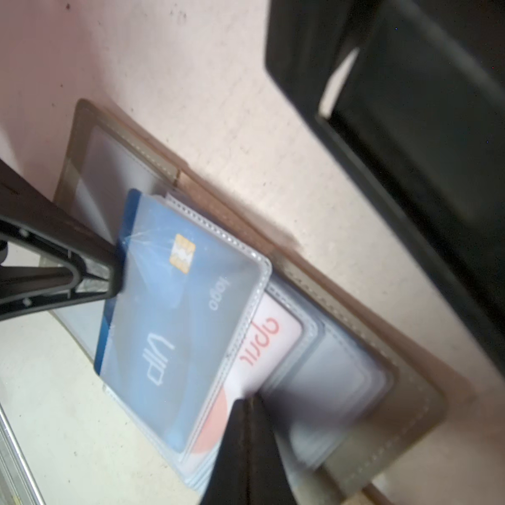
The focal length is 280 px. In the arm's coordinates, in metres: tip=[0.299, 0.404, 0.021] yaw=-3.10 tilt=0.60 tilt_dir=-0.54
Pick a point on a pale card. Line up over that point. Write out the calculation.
Pale card: pixel (272, 346)
Where the gripper would land: (259, 399)
Offset right in the picture ≈ 0.009 m
Offset up in the picture ≈ 0.024 m
Picture right, in the arm's axes = (cos(yaw), sin(yaw)) = (cos(-3.10), sin(-3.10)) = (-0.999, -0.042)
Picture up, in the arm's axes = (-sin(yaw), cos(yaw)) = (0.042, -0.999)
Move = offset right * picture right + offset up * picture up = 0.009 * (-0.999, -0.042) + 0.024 * (0.042, -0.999) = (-0.008, -0.024) m
New position = tip + move = (0.299, 0.404) + (-0.008, -0.024) = (0.291, 0.380) m
Length of the move = sqrt((-0.008)^2 + (-0.024)^2) = 0.025 m
Lined up to begin with (within 0.02 m)? 0.025 >= 0.02, so no
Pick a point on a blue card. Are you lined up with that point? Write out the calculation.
Blue card: pixel (175, 333)
Where the gripper would land: (259, 399)
Offset right in the picture ≈ -0.028 m
Offset up in the picture ≈ 0.021 m
Picture right, in the arm's axes = (cos(yaw), sin(yaw)) = (cos(-3.10), sin(-3.10)) = (-0.999, -0.042)
Picture up, in the arm's axes = (-sin(yaw), cos(yaw)) = (0.042, -0.999)
Move = offset right * picture right + offset up * picture up = -0.028 * (-0.999, -0.042) + 0.021 * (0.042, -0.999) = (0.029, -0.020) m
New position = tip + move = (0.299, 0.404) + (0.029, -0.020) = (0.328, 0.384) m
Length of the move = sqrt(0.029^2 + (-0.020)^2) = 0.035 m
Lined up (within 0.02 m)? 0.035 >= 0.02, so no
